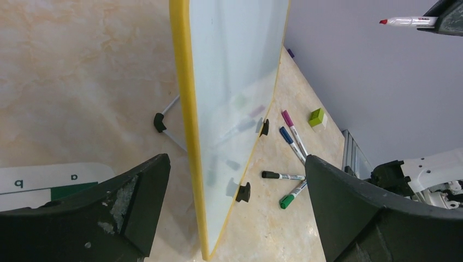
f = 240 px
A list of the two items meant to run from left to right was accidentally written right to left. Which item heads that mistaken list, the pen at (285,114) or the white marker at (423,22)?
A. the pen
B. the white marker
B.
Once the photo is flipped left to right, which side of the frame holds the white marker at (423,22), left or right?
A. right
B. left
B.
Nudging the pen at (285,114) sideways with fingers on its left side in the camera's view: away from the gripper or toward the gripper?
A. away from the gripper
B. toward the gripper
A.
